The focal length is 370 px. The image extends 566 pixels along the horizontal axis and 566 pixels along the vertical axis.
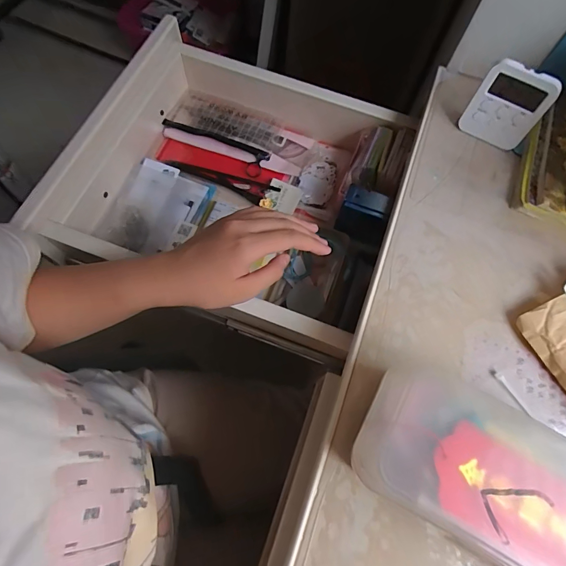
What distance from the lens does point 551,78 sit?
371 mm

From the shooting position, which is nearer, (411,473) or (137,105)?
(411,473)

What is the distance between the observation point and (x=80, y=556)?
0.225 metres

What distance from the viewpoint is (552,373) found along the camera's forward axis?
1.126ft

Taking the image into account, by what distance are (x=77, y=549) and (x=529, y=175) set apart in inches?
20.73

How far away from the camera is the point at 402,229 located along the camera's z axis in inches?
15.44

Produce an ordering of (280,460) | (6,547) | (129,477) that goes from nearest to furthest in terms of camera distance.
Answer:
(6,547), (129,477), (280,460)

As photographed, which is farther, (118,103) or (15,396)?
(118,103)

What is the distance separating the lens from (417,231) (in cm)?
39.4

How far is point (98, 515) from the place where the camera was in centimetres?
24.0

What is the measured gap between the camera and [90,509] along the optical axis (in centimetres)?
23.7

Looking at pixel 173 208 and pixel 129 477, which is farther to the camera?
pixel 173 208

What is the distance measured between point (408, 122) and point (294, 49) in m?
0.587

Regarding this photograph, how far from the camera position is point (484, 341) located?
0.356 m

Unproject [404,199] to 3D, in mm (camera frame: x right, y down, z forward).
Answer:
(134, -94, 405)

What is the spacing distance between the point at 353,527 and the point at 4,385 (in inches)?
10.68

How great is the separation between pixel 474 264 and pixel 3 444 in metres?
0.413

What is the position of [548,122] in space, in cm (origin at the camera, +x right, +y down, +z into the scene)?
(31.7, -19.2, 43.3)

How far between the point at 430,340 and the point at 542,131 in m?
0.296

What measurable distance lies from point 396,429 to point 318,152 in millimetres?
438

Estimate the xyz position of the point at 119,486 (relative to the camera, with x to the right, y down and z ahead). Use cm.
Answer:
(-11.6, 14.3, 26.4)

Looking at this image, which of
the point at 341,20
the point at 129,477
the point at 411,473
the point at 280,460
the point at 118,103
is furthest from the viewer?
the point at 341,20

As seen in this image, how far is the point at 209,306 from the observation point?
0.329 m
